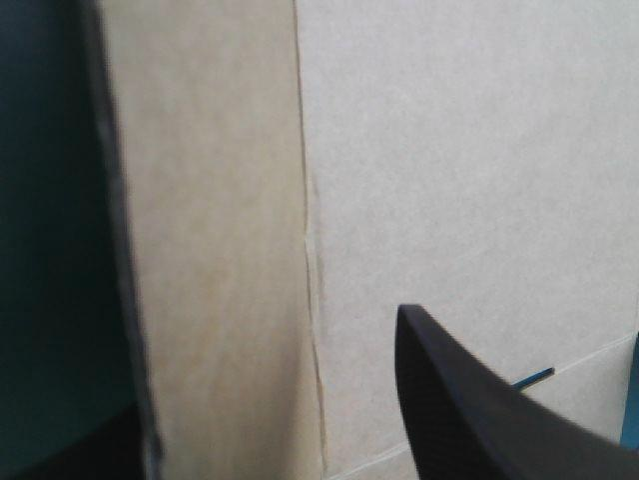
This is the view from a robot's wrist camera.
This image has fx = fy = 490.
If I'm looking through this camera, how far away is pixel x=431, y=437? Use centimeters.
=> 9.1 cm
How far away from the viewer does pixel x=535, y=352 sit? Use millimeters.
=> 229 mm
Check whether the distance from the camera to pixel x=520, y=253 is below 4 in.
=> no
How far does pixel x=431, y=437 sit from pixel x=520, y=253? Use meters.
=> 0.134 m
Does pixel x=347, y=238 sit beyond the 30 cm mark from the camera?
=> no
